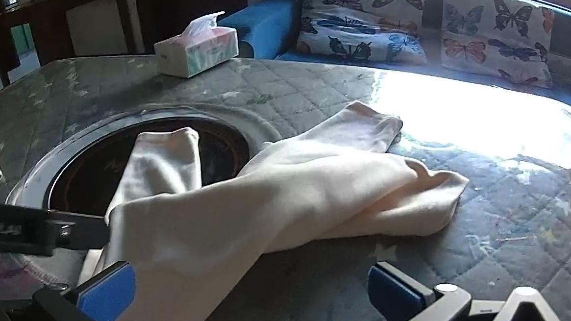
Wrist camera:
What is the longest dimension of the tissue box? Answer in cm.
14.7 centimetres
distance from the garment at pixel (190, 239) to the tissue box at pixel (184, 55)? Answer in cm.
42.7 centimetres
